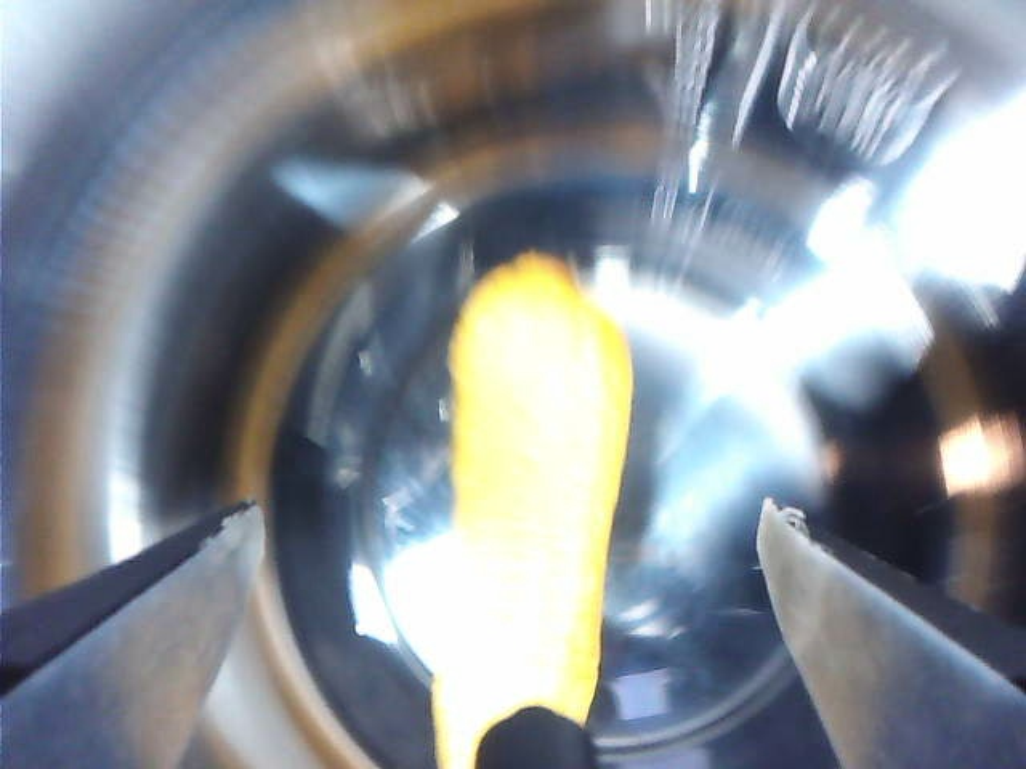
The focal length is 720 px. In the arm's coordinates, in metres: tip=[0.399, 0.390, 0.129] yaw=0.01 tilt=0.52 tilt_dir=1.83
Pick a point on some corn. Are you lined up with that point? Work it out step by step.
Corn: pixel (537, 499)
Spot straight below the gripper: (545, 512)
Error right in the picture ~ -0.002 m
Error up in the picture ~ 0.003 m
Picture right, in the arm's axes = (cos(yaw), sin(yaw)) = (cos(0.01), sin(0.01)) = (1.000, 0.010)
Picture up, in the arm's axes = (-sin(yaw), cos(yaw)) = (-0.010, 1.000)
Move = error right * picture right + error up * picture up = -0.002 * (1.000, 0.010) + 0.003 * (-0.010, 1.000) = (-0.002, 0.003) m
New position = tip + move = (0.399, 0.390) + (-0.002, 0.003) = (0.397, 0.393) m
Length of the move = sqrt((-0.002)**2 + 0.003**2) = 0.004 m
Lined up (within 0.02 m)? 0.004 < 0.02, so yes
